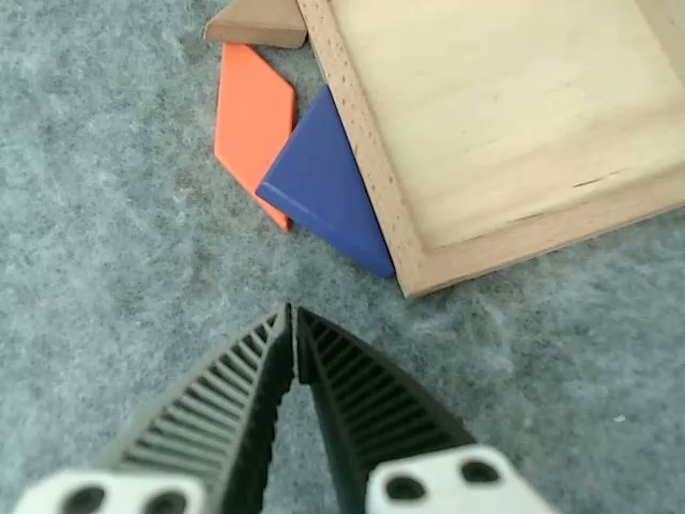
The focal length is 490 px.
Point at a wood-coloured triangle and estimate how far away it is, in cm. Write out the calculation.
Pixel: (256, 21)
Endpoints: (207, 24), (304, 24)
Apparent size = 304 - 207 = 97 px
Physical size ≈ 3.0 cm
Depth = focal length * physical size / apparent size = 490 * 3.0 / 97 = 15.2 cm
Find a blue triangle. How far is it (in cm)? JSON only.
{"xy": [321, 182], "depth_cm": 13.5}
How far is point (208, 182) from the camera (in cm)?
14.6
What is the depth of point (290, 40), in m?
0.154
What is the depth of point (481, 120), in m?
0.142
